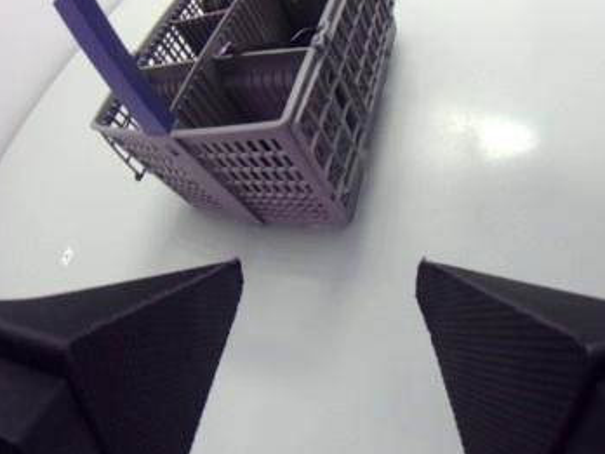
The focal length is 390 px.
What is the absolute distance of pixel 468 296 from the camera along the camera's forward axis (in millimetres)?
78

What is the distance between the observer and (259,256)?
28.2 cm

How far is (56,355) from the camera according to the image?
0.137ft

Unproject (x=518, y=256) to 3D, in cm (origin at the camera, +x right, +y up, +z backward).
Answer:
(13.1, -2.2, -21.5)

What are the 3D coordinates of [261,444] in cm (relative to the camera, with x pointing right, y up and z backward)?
(-2.8, -14.1, -22.6)

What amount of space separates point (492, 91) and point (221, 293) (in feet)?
0.87

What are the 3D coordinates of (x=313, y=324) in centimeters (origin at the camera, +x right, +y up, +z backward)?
(0.7, -6.3, -24.7)

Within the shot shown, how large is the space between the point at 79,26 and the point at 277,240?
19.2 centimetres

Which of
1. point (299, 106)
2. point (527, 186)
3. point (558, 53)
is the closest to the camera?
point (299, 106)

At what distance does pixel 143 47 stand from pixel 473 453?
0.29 metres

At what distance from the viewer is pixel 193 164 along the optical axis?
0.21 metres

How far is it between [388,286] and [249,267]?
100mm

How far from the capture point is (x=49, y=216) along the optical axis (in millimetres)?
406

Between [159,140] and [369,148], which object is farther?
[369,148]

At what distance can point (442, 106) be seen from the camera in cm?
27.7

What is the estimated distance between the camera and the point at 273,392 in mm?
238

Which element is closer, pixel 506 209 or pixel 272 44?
pixel 506 209

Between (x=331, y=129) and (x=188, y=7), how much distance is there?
18.7 cm

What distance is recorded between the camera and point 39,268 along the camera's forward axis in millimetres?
376

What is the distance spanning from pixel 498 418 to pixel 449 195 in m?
0.20

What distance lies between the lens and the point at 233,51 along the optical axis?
0.23m

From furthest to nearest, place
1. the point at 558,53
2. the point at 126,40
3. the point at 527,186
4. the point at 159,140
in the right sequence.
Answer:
the point at 126,40 > the point at 558,53 > the point at 527,186 > the point at 159,140

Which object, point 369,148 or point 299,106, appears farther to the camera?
point 369,148
